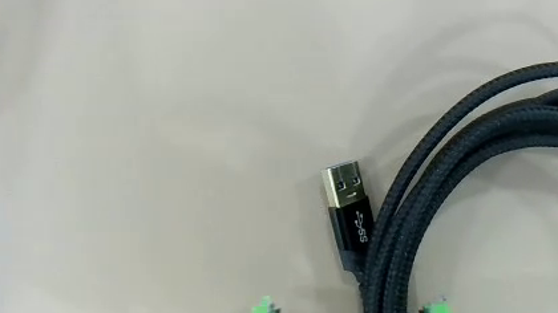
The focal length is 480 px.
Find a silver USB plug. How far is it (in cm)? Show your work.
Position in the image: (350, 207)
Endpoints: (339, 164), (362, 266)
Span in pixels = sqrt((362 - 339)^2 + (266 - 164)^2) = 105 px
Real span: about 3.3 cm
Distance from the camera = focal length * real span / span in pixels = 480 * 3.3 / 105 = 15.1 cm
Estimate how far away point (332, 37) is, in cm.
14.7
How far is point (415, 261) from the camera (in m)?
0.160
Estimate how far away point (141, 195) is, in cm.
15.1
